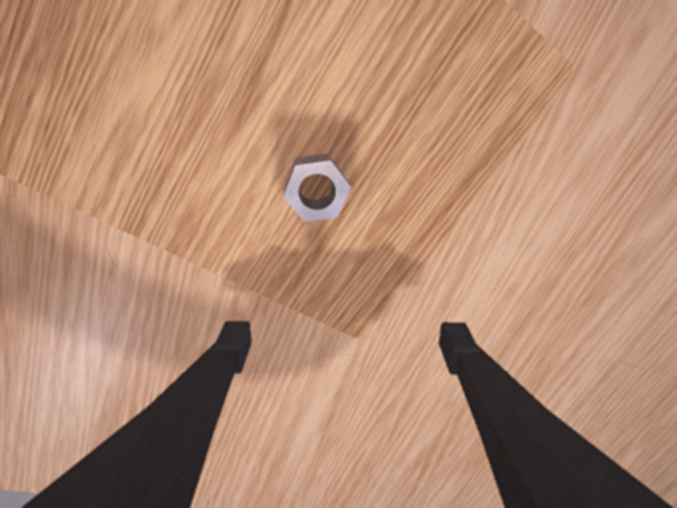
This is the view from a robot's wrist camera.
The camera is separated from the nut at pixel x=316, y=205 by 11 inches.
In the comparison between the spot at pixel x=643, y=15 and the spot at pixel x=169, y=331, the closer to the camera is the spot at pixel x=643, y=15.
The depth of the spot at pixel x=370, y=5 is 9 inches.
